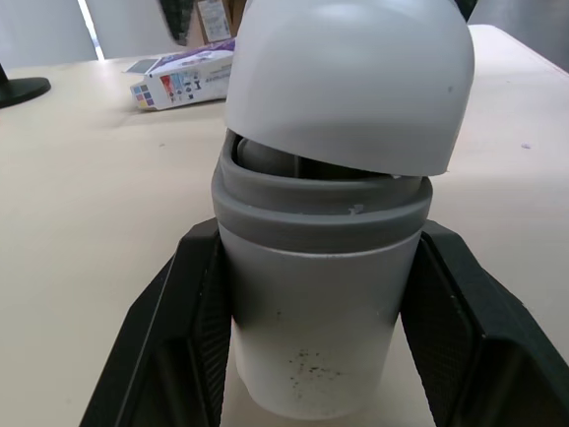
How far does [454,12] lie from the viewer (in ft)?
0.213

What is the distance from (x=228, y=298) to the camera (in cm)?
8.5

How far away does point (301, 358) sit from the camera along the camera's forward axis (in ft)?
0.268

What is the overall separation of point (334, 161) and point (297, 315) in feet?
0.101

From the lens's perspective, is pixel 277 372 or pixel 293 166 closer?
pixel 293 166

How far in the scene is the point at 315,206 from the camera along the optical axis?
62 mm

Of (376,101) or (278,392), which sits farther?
(278,392)

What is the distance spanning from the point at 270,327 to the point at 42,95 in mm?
502

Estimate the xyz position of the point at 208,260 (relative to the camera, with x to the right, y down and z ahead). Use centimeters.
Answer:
(-1.4, 0.9, 7.3)

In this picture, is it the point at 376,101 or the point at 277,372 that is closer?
the point at 376,101

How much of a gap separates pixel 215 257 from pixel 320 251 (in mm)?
22

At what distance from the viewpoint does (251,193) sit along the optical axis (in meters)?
0.065

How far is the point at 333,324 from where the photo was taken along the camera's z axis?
0.075m

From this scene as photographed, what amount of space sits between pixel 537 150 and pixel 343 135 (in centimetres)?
22.3

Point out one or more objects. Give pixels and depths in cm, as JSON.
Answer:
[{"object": "lid", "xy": [350, 67], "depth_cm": 5.8}]

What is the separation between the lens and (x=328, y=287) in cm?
6.9

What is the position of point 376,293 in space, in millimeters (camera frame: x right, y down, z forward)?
(17, 15, 73)

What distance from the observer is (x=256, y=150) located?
0.068m
